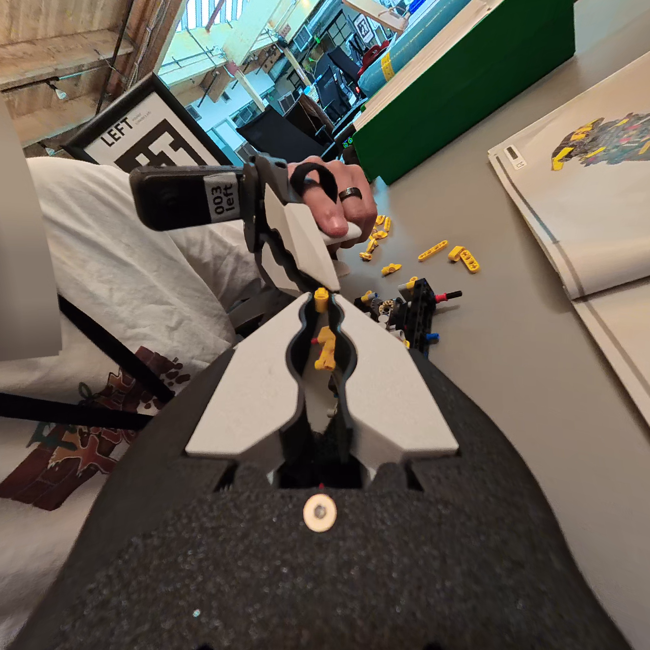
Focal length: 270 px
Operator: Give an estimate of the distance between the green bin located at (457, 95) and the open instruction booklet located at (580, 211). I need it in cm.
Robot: Around 30.7 centimetres
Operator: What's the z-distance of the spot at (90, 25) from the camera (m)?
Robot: Around 3.606 metres
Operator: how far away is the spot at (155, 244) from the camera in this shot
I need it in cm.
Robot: Around 32.6 centimetres
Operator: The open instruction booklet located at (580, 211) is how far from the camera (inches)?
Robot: Around 7.3 inches
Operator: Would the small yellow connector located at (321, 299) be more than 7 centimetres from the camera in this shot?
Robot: Yes
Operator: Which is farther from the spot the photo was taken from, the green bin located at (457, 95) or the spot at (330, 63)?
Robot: The spot at (330, 63)
